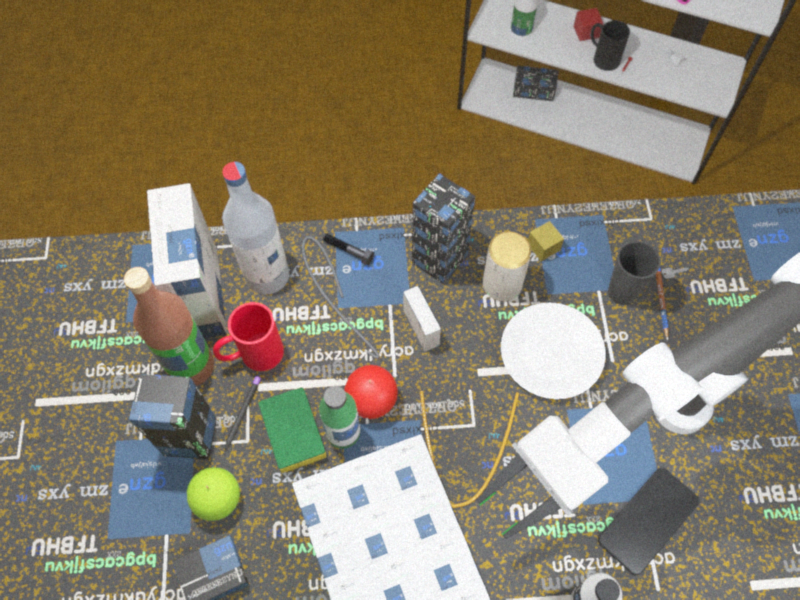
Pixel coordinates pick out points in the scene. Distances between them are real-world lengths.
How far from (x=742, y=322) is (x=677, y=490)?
0.347m

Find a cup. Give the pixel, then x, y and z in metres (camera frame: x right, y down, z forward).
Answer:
(636, 264), at (0.385, -0.058, 1.343)

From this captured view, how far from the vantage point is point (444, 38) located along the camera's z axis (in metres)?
2.724

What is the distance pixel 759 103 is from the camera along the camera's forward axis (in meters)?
2.594

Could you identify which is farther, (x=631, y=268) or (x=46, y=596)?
(x=631, y=268)

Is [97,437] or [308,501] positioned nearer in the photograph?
[308,501]

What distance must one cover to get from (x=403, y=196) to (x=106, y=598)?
5.021ft

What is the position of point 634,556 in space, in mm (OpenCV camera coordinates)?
(337, 369, 1187)

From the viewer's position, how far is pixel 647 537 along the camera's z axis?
1.199 m

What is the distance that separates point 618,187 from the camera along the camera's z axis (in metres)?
2.457

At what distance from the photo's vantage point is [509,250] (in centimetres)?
128.3

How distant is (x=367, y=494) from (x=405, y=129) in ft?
5.243

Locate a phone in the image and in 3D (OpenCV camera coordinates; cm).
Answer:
[648,521], at (36.4, 32.4, 120.9)

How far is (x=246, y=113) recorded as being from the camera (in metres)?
2.591

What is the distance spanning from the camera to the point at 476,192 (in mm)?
2453

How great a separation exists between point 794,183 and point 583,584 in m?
1.800

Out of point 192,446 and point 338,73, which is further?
point 338,73

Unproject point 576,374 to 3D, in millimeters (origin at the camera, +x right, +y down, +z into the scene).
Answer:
(281, 119, 1314)

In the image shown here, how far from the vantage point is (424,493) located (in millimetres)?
1181
